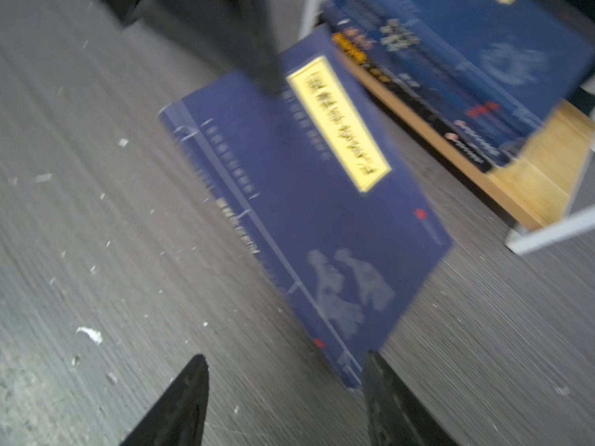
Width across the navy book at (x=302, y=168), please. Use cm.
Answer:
17.8 cm.
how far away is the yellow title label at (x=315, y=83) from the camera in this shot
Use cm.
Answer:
18.3 cm.
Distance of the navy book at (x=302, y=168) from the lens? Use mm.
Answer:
168 mm.
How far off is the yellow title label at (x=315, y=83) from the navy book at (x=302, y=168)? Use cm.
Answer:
6.0 cm.
